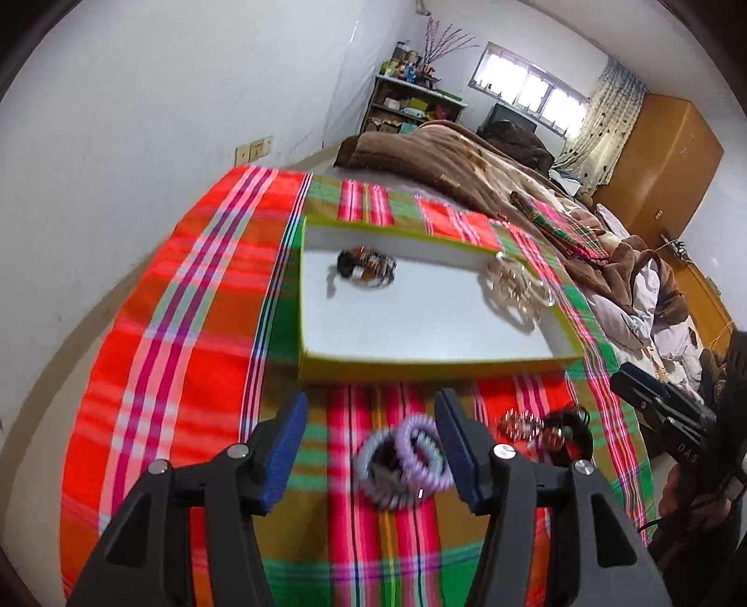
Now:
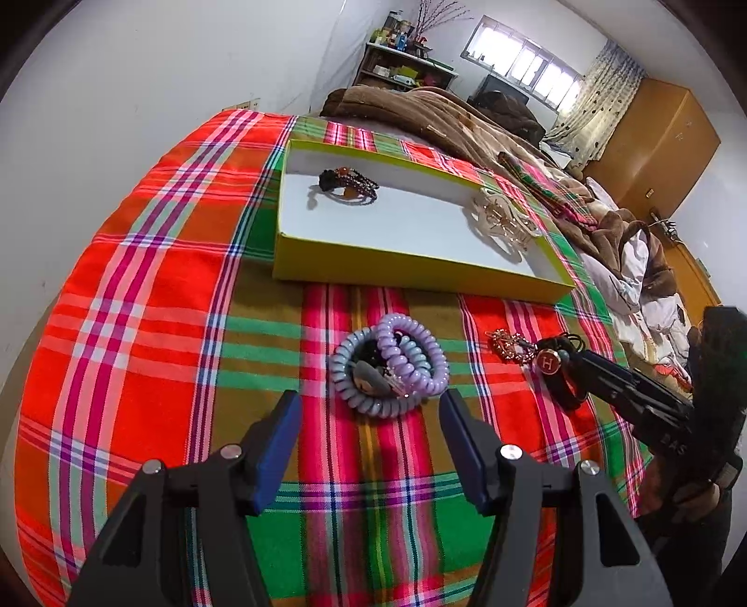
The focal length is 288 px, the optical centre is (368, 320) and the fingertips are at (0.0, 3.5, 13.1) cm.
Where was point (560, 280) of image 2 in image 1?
[570, 349]
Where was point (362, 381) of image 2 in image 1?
[382, 481]
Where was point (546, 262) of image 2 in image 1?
[559, 328]
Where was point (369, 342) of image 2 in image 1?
[389, 445]
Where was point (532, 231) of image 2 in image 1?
[545, 299]
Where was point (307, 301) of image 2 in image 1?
[331, 403]
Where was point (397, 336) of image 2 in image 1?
[413, 439]
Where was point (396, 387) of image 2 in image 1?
[411, 486]
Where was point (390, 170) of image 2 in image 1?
[406, 244]
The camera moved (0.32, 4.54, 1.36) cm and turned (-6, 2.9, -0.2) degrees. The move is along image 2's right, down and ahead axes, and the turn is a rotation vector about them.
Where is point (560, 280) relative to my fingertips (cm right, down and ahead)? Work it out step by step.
Match in image 1: (570, 349)
Lens distortion: too large to triangulate
Depth by eye ≈ 25.4 cm
Right of the camera ≈ 20.3 cm
Down from the camera ≈ -4.3 cm
Offset = (right, down, depth) - fingertips = (20.3, -4.3, 25.4) - (0.0, 3.5, 13.1) = (20.3, -7.8, 12.3) cm
Would closing now pinch that exact spot? no
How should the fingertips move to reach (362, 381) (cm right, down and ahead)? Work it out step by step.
Match in image 1: (382, 481)
Lens distortion: too large to triangulate
Depth by eye ≈ 13.2 cm
Right of the camera = (x - centre x) × depth / focal length = (362 - 368) × 13.2 / 288 = -0.3 cm
Down from the camera = (y - centre y) × depth / focal length = (381 - 320) × 13.2 / 288 = 2.8 cm
Offset = (right, down, depth) - fingertips = (-0.3, 2.8, 13.2) - (0.0, 3.5, 13.1) = (-0.3, -0.7, 0.1) cm
Would closing now pinch that exact spot? yes
